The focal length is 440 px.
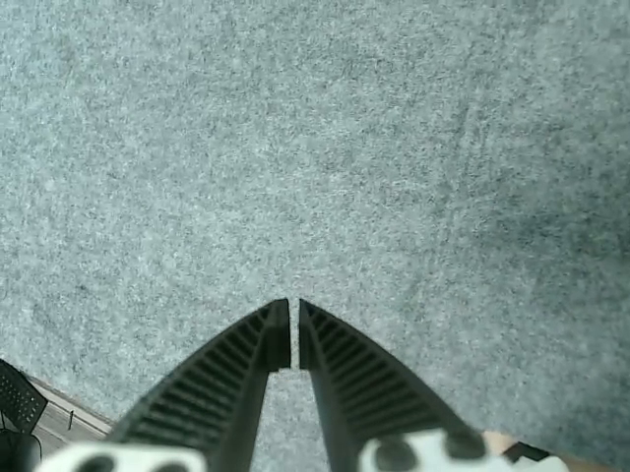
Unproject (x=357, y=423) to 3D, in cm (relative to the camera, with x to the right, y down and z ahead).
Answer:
(0.8, 3.5, 8.3)

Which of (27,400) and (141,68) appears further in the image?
(27,400)

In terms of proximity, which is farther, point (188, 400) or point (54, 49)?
point (54, 49)

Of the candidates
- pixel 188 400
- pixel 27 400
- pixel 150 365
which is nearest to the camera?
pixel 188 400

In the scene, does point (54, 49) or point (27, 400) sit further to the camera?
point (27, 400)

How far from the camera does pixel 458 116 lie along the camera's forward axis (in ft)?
0.747

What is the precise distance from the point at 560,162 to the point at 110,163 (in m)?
0.269

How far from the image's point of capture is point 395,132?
0.238 m

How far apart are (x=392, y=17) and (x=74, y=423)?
122.9 cm

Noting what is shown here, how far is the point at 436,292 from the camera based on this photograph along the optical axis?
0.755 ft

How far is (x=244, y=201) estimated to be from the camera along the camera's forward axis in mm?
267

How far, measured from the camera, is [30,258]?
0.322 meters

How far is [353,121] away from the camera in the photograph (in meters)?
0.246

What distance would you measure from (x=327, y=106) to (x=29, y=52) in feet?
0.777

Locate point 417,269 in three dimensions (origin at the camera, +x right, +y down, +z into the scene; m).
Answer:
(0.055, 0.017, 0.233)

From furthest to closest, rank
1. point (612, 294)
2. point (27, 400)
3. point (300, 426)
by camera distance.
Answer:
point (27, 400) > point (300, 426) > point (612, 294)

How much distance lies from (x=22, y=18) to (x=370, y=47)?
268 millimetres

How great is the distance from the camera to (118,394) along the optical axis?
0.295 m

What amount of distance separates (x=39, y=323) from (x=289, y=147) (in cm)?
22.2

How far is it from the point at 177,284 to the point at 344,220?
0.115 metres

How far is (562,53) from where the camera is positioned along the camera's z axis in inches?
8.37

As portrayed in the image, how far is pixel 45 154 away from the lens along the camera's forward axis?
319 mm

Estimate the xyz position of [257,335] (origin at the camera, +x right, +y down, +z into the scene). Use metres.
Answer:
(-0.014, 0.026, 0.115)
